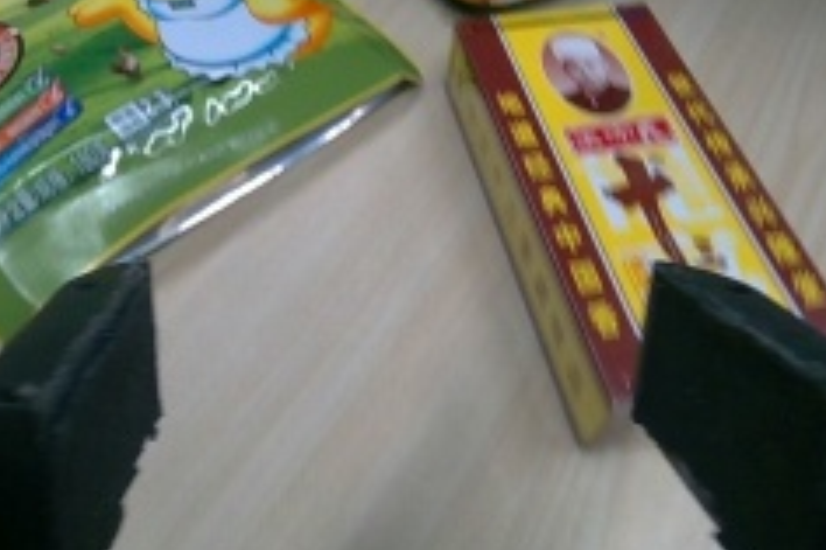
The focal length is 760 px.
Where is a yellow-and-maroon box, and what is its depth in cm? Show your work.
Location: (624, 183)
Edges: (509, 247), (745, 158)
Size in the image = √((745 − 509)² + (247 − 158)²) = 252 px
Actual size ≈ 6.2 cm
Distance from the camera = focal length × actual size ÷ size in the image = 760 × 6.2 ÷ 252 = 18.7 cm
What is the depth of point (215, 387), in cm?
17.5
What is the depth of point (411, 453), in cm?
16.7
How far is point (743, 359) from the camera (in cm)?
8.0
